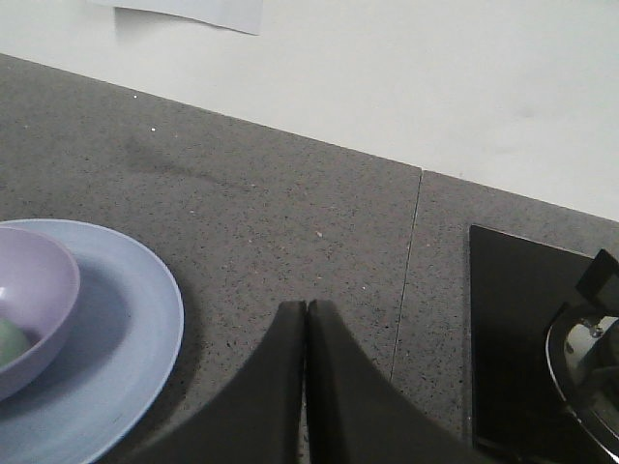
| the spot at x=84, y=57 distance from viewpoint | 25.0 inches |
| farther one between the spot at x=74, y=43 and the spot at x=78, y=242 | the spot at x=74, y=43 |
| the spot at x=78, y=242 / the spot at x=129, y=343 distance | 4.0 inches |
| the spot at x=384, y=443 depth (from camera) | 2.4 inches |
